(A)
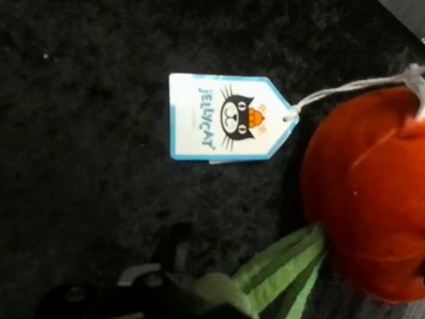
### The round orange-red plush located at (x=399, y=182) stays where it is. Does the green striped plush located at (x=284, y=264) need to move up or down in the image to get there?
up

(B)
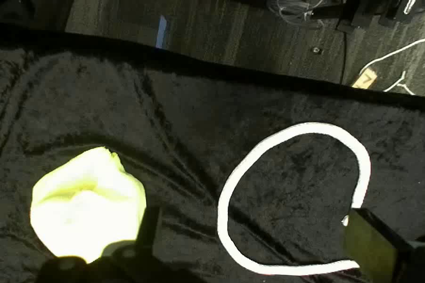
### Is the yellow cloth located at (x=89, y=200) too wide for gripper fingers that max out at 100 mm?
yes

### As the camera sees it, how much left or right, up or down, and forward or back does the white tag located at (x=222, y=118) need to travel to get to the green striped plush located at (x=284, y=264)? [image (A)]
right: 26 mm, down: 60 mm and forward: 3 mm

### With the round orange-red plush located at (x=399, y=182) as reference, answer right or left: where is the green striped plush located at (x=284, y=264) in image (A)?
left

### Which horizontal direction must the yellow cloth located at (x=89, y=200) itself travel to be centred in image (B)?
right

